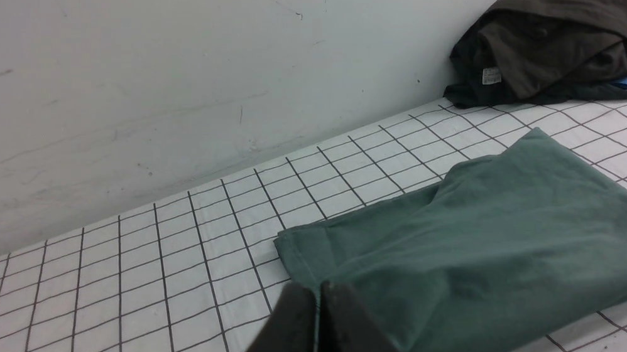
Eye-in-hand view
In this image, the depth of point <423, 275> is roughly 44.5cm.
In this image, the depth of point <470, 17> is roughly 82.3cm.
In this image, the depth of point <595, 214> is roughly 51.2cm.
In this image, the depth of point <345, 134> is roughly 82.0cm.
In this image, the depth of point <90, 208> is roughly 75.5cm.
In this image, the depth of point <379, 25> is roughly 78.1cm.
